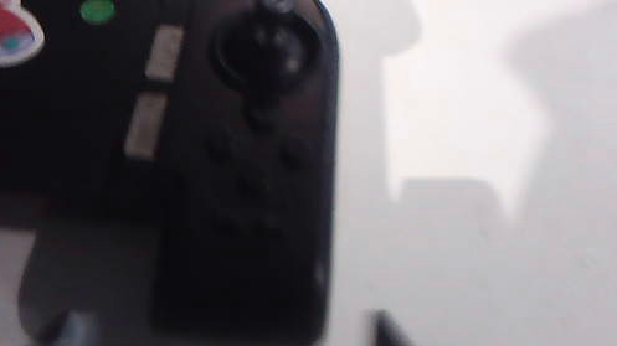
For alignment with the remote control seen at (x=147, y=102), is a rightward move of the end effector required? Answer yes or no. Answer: no
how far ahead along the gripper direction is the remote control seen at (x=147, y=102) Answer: 7 cm
